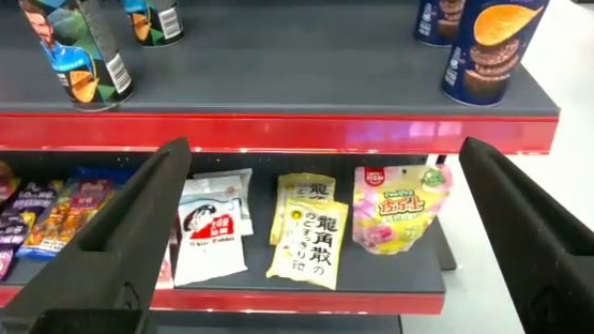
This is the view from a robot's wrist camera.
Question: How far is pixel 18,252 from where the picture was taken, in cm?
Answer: It's about 70.8 centimeters away.

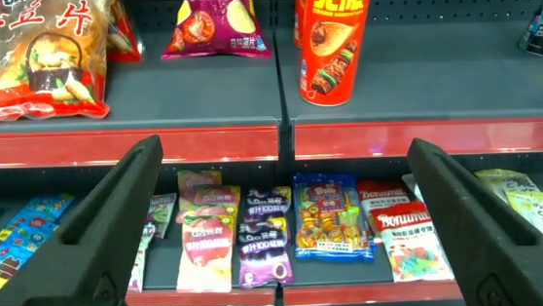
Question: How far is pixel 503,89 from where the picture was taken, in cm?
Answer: It's about 40.9 centimeters away.

